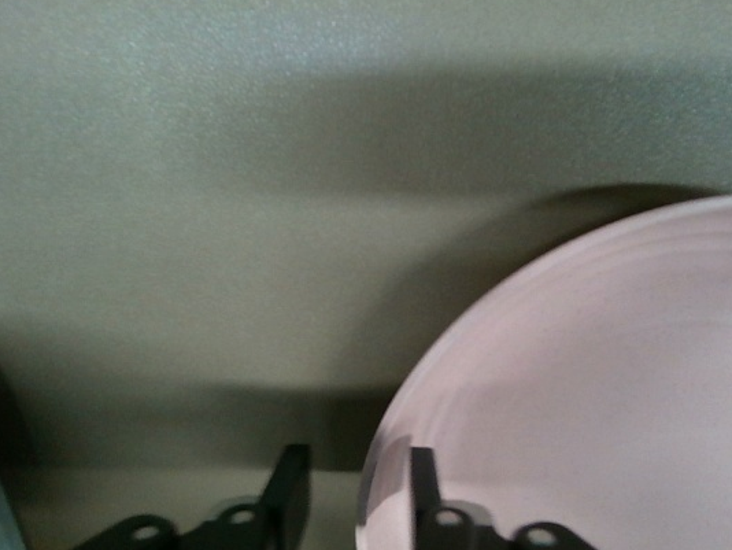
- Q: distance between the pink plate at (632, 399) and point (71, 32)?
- ~18.4 centimeters
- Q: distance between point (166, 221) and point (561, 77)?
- ~11.1 centimeters
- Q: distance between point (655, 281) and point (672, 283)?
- ~0.5 centimeters
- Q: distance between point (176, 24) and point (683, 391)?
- ~17.4 centimeters
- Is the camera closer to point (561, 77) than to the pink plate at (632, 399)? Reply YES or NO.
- YES
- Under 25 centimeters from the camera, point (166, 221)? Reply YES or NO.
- YES
